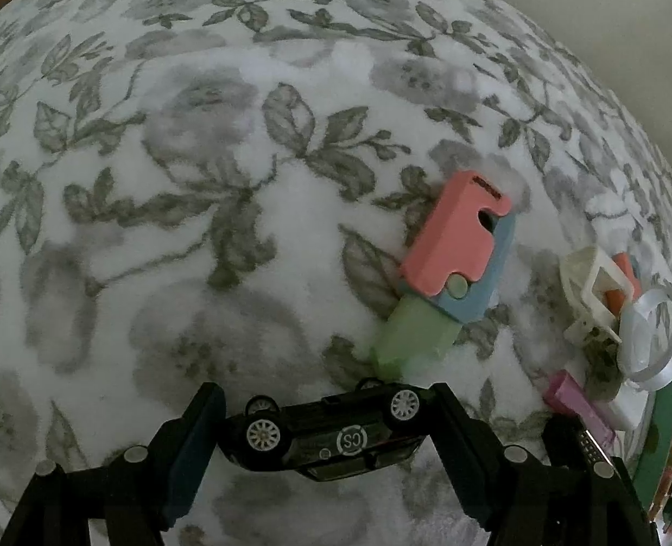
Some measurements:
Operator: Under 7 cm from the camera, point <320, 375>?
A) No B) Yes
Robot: A) No
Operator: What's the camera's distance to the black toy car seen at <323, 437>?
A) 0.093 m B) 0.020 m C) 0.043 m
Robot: A) 0.093 m
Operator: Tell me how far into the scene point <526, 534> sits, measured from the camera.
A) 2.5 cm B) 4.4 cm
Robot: B) 4.4 cm
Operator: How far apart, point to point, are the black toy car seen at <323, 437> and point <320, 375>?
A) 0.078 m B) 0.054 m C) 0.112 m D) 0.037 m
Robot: D) 0.037 m
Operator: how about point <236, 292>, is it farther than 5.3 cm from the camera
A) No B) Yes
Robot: B) Yes
